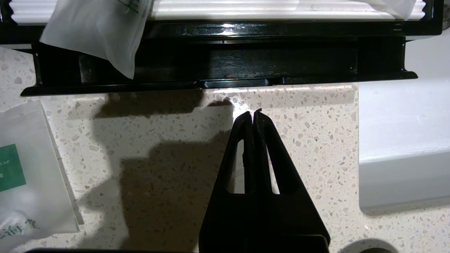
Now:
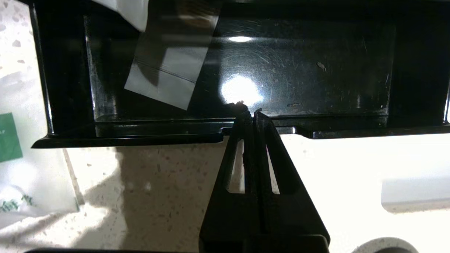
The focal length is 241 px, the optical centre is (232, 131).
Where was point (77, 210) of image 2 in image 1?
[77, 230]
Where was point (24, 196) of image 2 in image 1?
[27, 220]
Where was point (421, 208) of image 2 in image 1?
[397, 210]
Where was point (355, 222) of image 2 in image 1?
[337, 227]
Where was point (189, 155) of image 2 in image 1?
[180, 173]
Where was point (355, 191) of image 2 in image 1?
[335, 198]
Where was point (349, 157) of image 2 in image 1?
[327, 167]
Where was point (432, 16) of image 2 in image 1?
[383, 44]
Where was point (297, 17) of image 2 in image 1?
[269, 46]
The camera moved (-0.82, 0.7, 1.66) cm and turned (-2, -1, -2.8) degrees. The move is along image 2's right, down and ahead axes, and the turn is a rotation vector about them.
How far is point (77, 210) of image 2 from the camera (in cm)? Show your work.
Match in image 1: (77, 230)
Lens distortion: small
With the camera's turn undone = (77, 230) rotated by (2, 1, 2.8) degrees = (81, 212)
Parallax in x = 81 - 77 = 4 px, too small to triangulate
Depth: about 15.9 cm
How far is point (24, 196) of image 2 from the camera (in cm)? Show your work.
Match in image 1: (27, 220)
Lens distortion: small
With the camera's turn undone = (27, 220) rotated by (2, 1, 2.8) degrees = (33, 200)
Parallax in x = 33 - 24 = 9 px, too small to triangulate
Depth: about 14.7 cm
